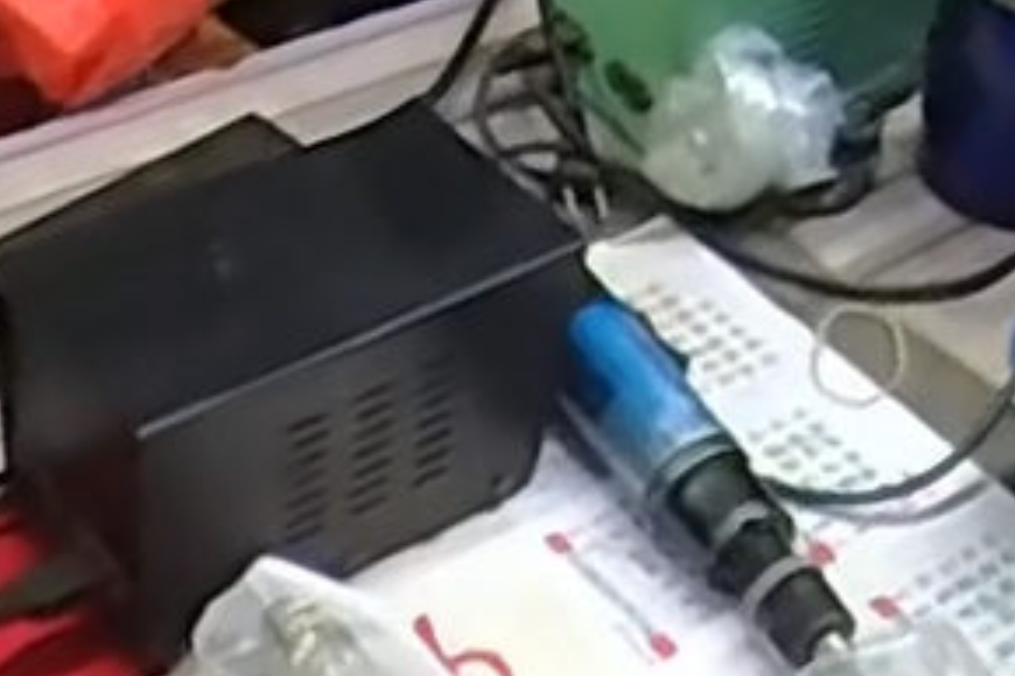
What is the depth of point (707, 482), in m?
0.634
